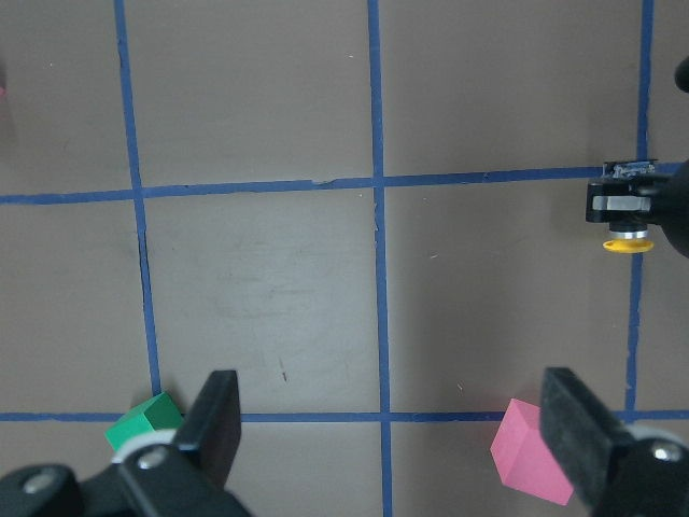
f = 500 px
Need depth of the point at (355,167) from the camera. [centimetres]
47.6 cm
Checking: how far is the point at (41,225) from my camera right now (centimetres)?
50.9 cm
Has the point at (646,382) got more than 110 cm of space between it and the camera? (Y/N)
N
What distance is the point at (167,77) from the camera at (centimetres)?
47.7 cm
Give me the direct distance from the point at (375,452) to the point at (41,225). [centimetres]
41.2 cm
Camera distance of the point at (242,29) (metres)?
0.465 m
